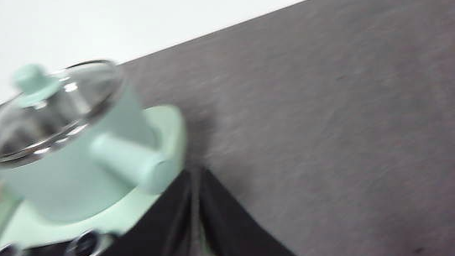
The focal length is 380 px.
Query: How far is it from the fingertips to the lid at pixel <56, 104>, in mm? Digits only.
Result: 282
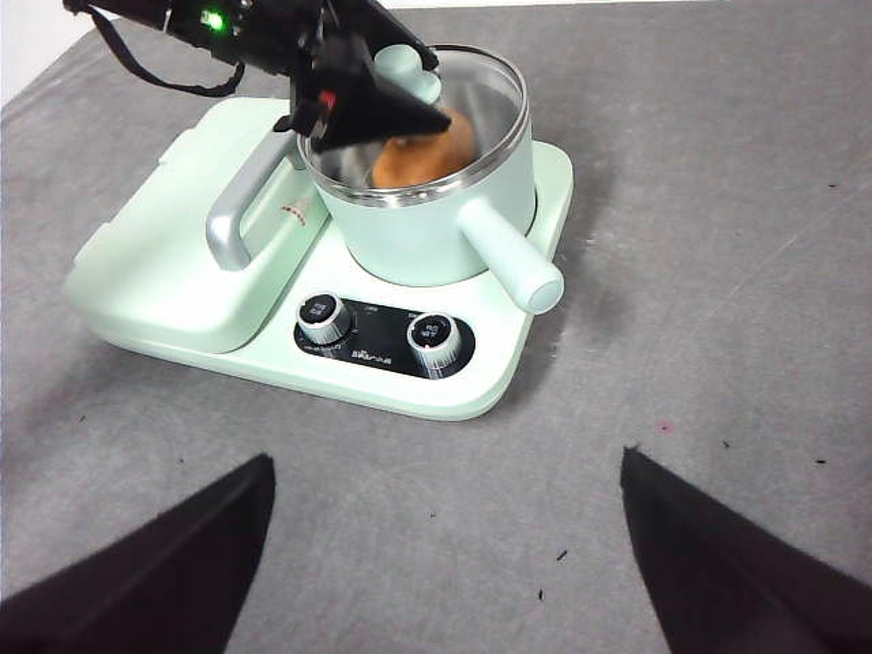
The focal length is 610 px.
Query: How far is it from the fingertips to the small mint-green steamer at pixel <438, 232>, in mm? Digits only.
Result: 284
